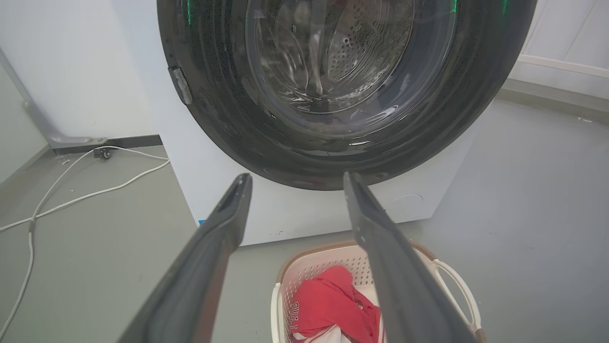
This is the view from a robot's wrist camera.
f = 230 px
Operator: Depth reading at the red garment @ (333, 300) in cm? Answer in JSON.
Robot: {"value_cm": 40.8}
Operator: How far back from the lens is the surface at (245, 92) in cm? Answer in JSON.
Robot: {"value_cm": 35.0}
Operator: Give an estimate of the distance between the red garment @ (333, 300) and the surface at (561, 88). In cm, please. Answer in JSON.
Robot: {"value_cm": 195.7}
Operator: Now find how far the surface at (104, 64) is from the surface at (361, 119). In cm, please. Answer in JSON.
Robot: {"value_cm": 95.1}
